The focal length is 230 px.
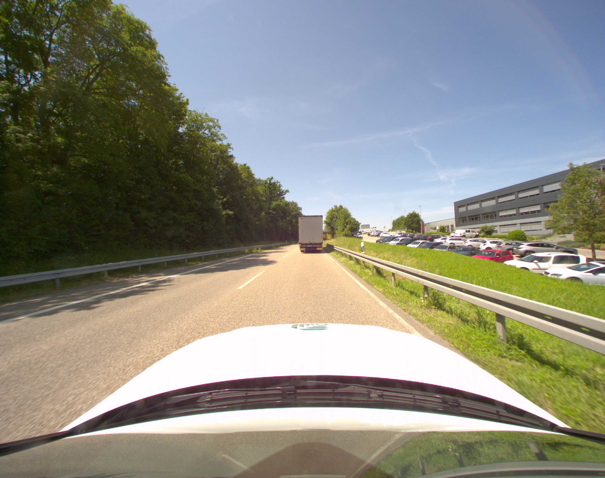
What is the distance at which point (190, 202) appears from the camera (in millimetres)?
22770

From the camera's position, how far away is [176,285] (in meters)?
8.00

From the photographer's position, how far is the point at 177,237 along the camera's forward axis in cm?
2179

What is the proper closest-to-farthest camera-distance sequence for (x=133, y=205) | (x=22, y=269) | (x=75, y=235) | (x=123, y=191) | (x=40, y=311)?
(x=40, y=311)
(x=22, y=269)
(x=75, y=235)
(x=123, y=191)
(x=133, y=205)

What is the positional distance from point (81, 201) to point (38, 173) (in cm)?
243

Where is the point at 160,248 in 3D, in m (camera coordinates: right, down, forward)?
(-12.96, 0.92, 20.03)

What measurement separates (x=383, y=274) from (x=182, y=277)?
8524mm

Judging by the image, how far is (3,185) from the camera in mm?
9832

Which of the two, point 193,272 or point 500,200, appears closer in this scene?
point 193,272

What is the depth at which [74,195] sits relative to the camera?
1300cm

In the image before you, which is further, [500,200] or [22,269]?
[500,200]

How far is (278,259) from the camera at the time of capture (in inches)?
677

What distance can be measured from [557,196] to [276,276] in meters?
27.4

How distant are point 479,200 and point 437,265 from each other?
62652 mm

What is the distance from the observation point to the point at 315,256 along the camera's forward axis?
63.9 feet

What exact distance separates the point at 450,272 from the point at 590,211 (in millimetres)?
18323

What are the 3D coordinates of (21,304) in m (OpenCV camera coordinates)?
(-8.09, 1.87, 6.43)

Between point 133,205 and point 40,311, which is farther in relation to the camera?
point 133,205

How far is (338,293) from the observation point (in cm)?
637

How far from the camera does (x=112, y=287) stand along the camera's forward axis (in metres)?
8.01

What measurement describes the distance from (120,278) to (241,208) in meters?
26.3

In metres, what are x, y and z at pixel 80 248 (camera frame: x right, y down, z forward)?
(-13.53, 0.63, 13.53)

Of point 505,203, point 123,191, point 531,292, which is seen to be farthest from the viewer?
point 505,203
